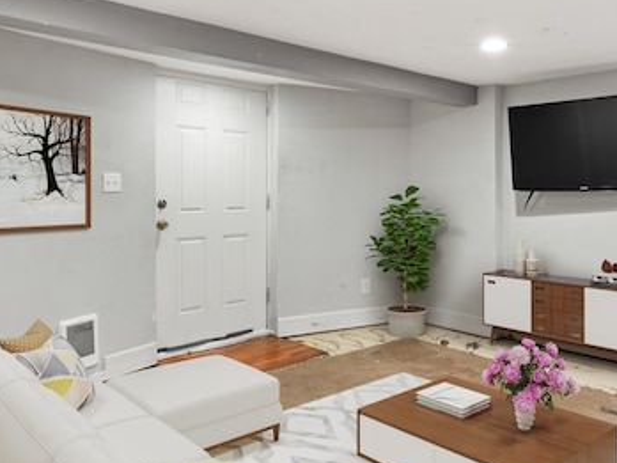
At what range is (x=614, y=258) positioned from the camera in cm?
411

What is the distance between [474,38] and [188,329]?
3.09 m

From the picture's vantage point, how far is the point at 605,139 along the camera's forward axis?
13.0ft

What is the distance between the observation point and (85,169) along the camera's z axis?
13.0 ft

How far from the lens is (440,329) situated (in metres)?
5.32

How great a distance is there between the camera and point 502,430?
90.2 inches

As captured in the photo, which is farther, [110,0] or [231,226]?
[231,226]

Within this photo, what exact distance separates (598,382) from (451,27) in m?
2.54

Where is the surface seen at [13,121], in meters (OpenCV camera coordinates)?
(-1.70, -0.66, 3.61)

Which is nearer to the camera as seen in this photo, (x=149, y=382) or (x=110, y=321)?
(x=149, y=382)

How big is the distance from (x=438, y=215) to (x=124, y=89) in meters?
2.88

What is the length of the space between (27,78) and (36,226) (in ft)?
2.89

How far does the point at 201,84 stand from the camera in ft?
15.4

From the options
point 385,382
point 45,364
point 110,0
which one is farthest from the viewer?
point 385,382

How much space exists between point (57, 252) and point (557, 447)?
310 cm

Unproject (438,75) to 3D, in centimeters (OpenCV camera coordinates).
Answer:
(105, -126, 443)

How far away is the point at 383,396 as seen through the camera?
359cm

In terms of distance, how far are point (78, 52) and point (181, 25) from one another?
3.47 feet

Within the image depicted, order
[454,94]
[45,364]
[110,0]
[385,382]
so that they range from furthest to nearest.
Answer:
[454,94] > [385,382] > [110,0] > [45,364]

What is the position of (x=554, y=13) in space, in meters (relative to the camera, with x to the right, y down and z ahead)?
(1.29, -1.14, 2.78)

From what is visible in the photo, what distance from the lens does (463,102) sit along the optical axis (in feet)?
15.7

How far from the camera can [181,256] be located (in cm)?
470

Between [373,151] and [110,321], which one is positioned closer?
[110,321]
